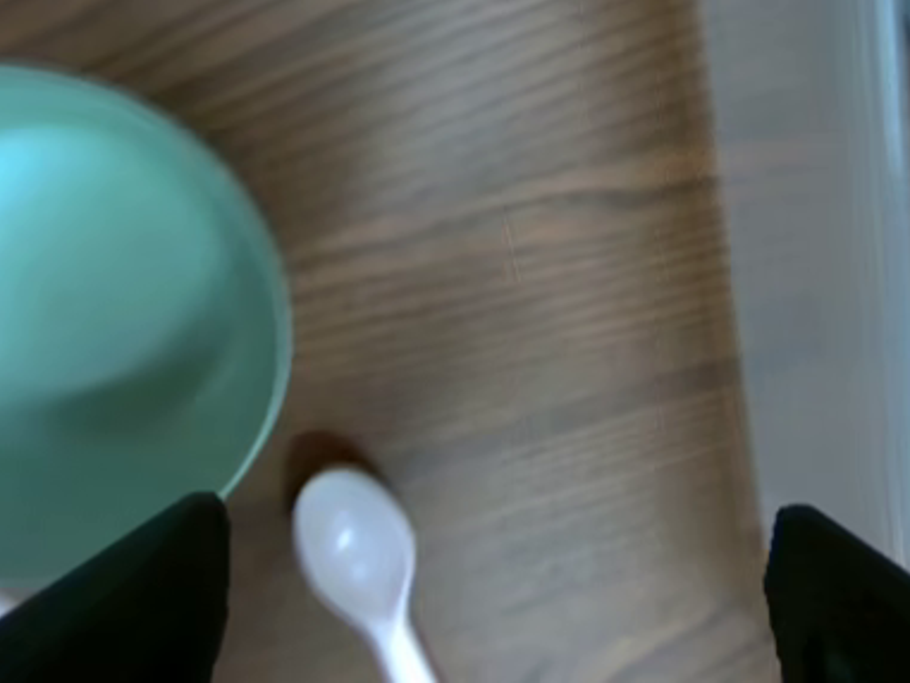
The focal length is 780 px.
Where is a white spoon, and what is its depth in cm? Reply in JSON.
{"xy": [354, 540], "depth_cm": 23.6}
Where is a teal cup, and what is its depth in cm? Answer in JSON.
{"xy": [15, 290], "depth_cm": 21.3}
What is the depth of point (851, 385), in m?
0.273
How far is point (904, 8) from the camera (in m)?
0.250
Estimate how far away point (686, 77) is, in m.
0.242
